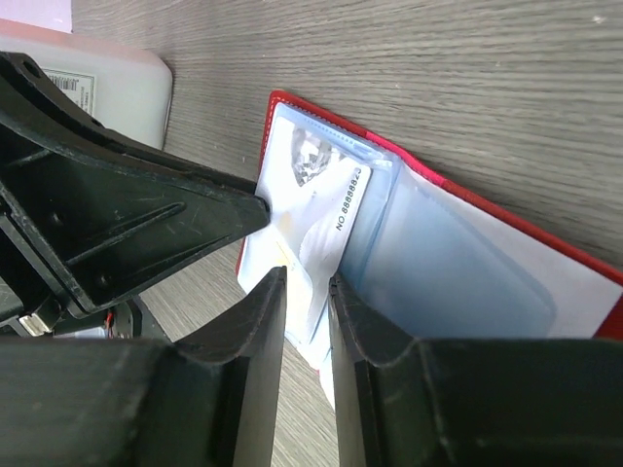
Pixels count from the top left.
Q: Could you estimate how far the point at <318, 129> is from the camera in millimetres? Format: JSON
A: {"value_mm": 149}
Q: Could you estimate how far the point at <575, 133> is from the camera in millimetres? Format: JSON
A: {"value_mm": 90}
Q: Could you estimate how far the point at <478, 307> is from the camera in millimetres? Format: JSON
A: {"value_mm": 106}
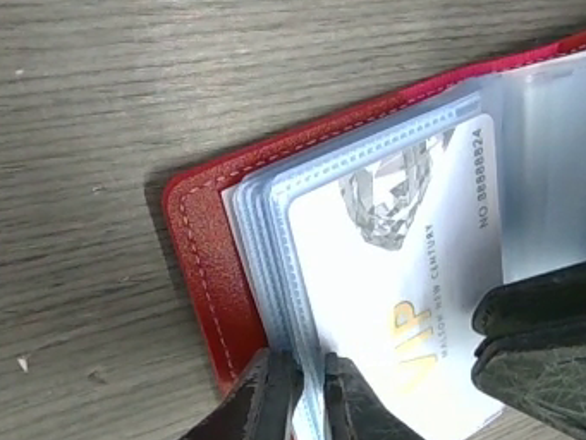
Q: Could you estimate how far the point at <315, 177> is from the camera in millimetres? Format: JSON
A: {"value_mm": 133}
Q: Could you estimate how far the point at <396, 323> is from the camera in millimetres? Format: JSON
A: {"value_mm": 154}
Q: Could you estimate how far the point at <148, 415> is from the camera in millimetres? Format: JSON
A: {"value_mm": 145}
